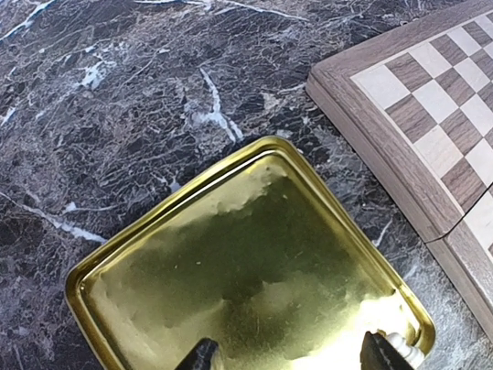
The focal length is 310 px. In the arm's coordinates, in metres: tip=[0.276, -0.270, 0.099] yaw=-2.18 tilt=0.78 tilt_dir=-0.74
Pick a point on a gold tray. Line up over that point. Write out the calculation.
Gold tray: at (251, 260)
Where the gripper would land: (272, 326)
Offset right in the image ≈ -0.013 m
Offset up in the image ≈ 0.040 m
Image right, in the arm's axes = (cos(yaw), sin(yaw)) = (cos(-2.18), sin(-2.18)) = (-0.572, -0.820)
Image up, in the arm's axes = (-sin(yaw), cos(yaw)) = (0.820, -0.572)
Move = offset right × image right + offset up × image up = -0.013 × (-0.572, -0.820) + 0.040 × (0.820, -0.572) = (0.040, -0.012) m
Goal = tip + move = (0.276, -0.270) + (0.040, -0.012) = (0.316, -0.282) m
Length of the move = √(0.040² + (-0.012)²) = 0.042 m
Lined up to begin with (within 0.02 m)? 0.042 ≥ 0.02, so no
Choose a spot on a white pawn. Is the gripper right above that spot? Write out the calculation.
White pawn: at (412, 352)
Where the gripper would land: (272, 326)
Offset right in the image ≈ 0.083 m
Offset up in the image ≈ -0.021 m
Image right, in the arm's axes = (cos(yaw), sin(yaw)) = (cos(-2.18), sin(-2.18)) = (-0.572, -0.820)
Image up, in the arm's axes = (-sin(yaw), cos(yaw)) = (0.820, -0.572)
Move = offset right × image right + offset up × image up = 0.083 × (-0.572, -0.820) + (-0.021) × (0.820, -0.572) = (-0.065, -0.056) m
Goal = tip + move = (0.276, -0.270) + (-0.065, -0.056) = (0.211, -0.326) m
Length of the move = √((-0.065)² + (-0.056)²) = 0.086 m
Lined up (within 0.02 m)? 0.086 ≥ 0.02, so no
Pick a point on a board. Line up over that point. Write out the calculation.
Board: at (445, 103)
Where the gripper would land: (272, 326)
Offset right in the image ≈ 0.127 m
Offset up in the image ≈ 0.148 m
Image right, in the arm's axes = (cos(yaw), sin(yaw)) = (cos(-2.18), sin(-2.18)) = (-0.572, -0.820)
Image up, in the arm's axes = (-sin(yaw), cos(yaw)) = (0.820, -0.572)
Move = offset right × image right + offset up × image up = 0.127 × (-0.572, -0.820) + 0.148 × (0.820, -0.572) = (0.049, -0.189) m
Goal = tip + move = (0.276, -0.270) + (0.049, -0.189) = (0.325, -0.459) m
Length of the move = √(0.049² + (-0.189)²) = 0.195 m
Lined up to begin with (within 0.02 m)? 0.195 ≥ 0.02, so no
